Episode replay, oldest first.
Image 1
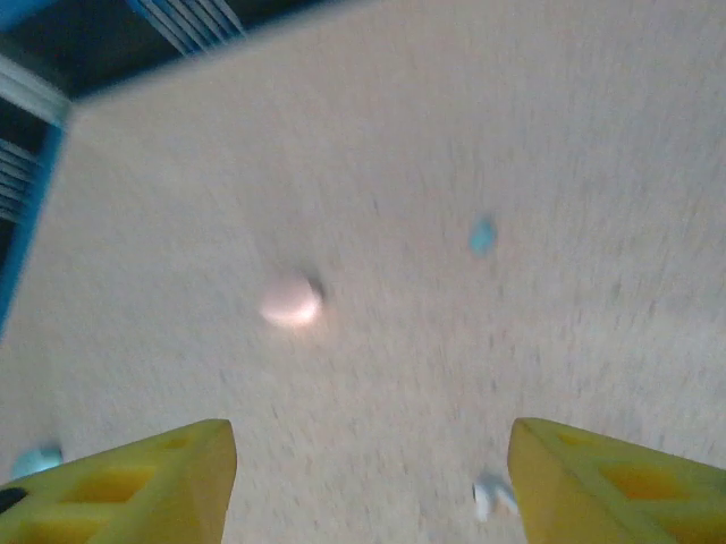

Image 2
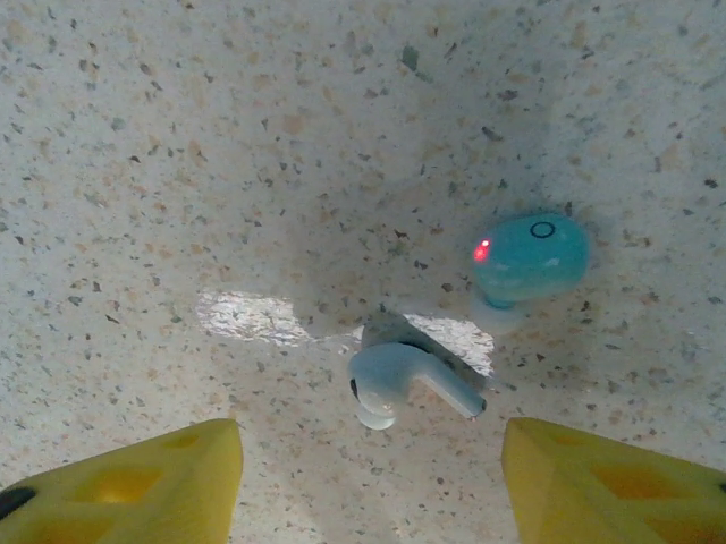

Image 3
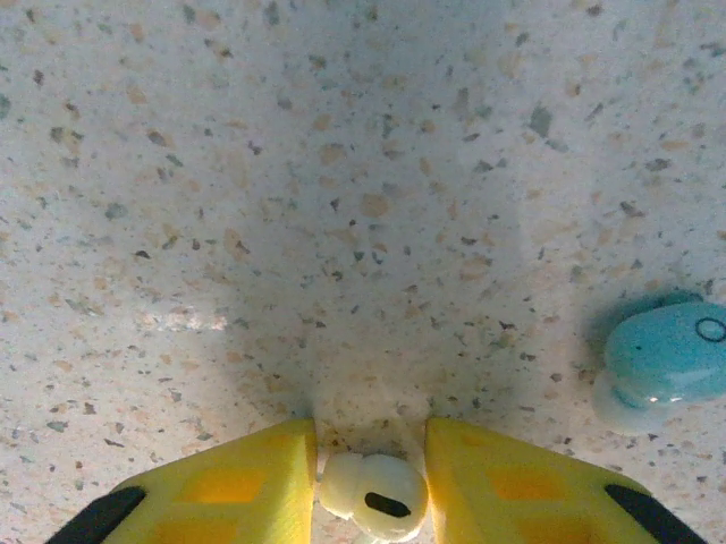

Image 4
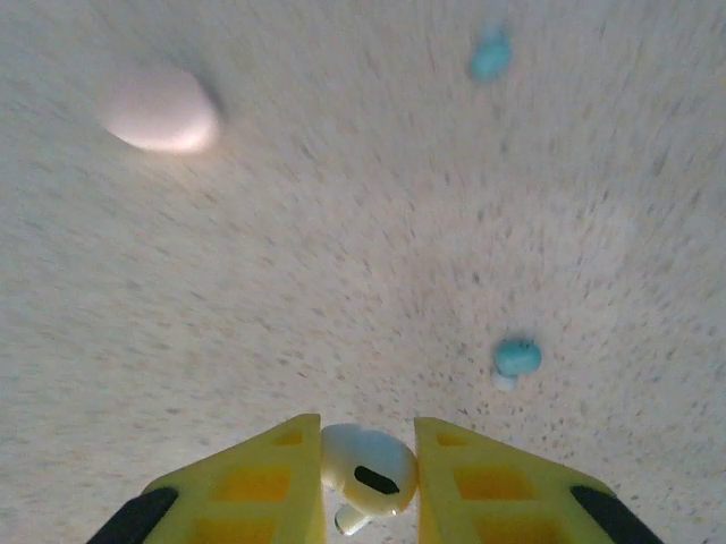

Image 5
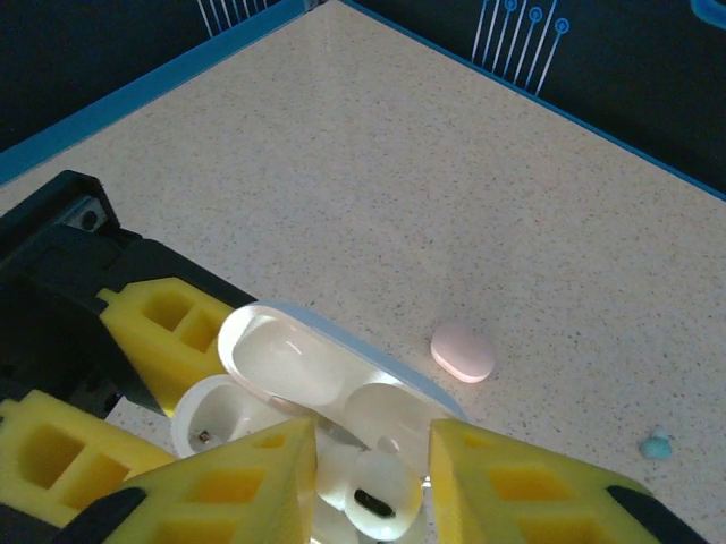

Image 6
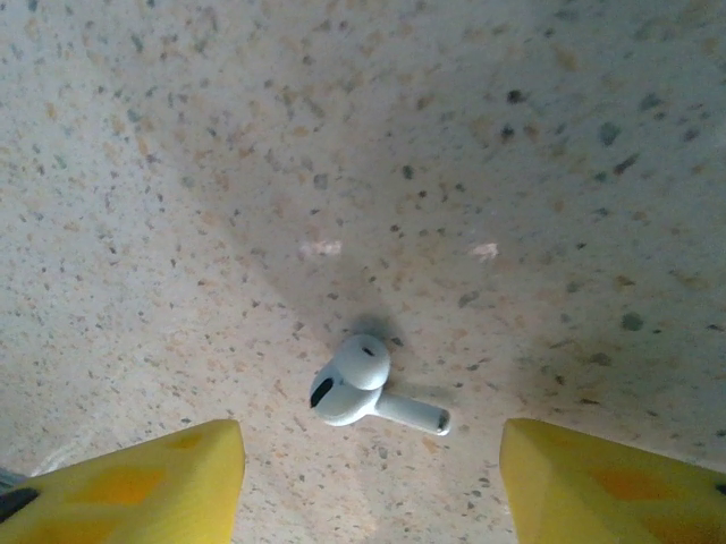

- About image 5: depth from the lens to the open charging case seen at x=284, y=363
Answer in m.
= 0.095
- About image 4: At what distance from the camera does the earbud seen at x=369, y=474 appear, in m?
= 0.087
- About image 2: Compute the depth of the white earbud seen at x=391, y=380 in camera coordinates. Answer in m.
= 0.097
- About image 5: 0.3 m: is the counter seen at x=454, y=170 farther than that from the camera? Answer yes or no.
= yes
